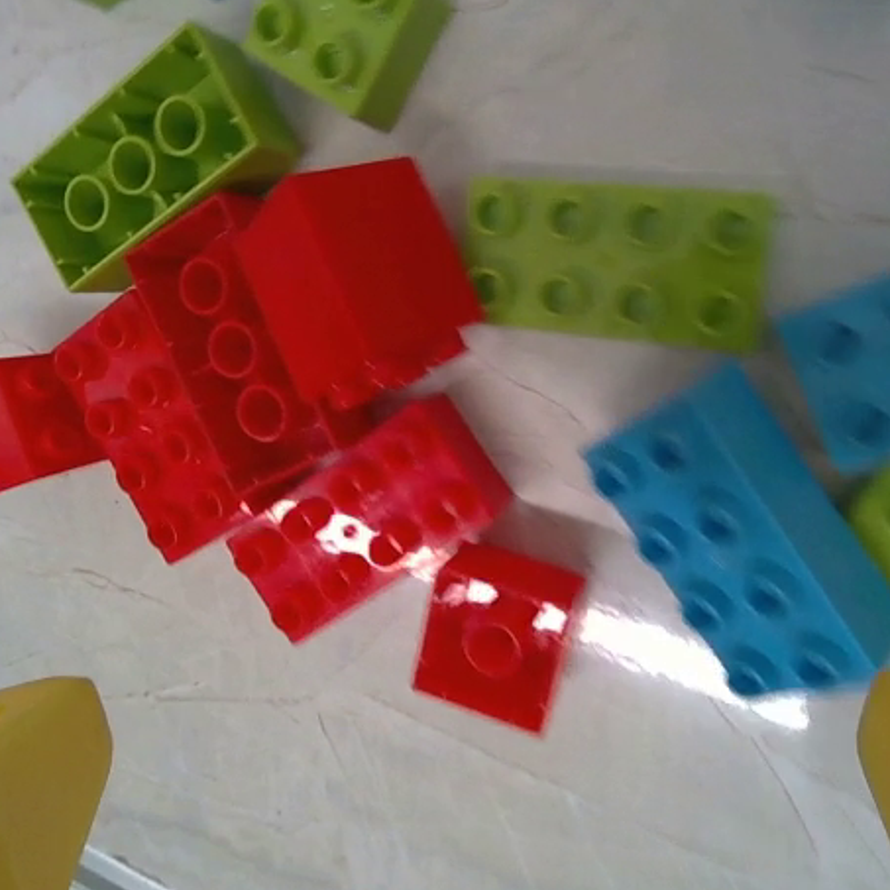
- Are my jaws positioned on the left of the lime green brick at pixel (x=615, y=262)?
- Yes.
- which direction does the blue brick at pixel (x=773, y=578) need to be dragged to reach the lime green brick at pixel (x=615, y=262), right or left?
- Left.
- Take the blue brick at pixel (x=773, y=578) as the reference point: in the frame, is the lime green brick at pixel (x=615, y=262) up or down from it?
- Up.
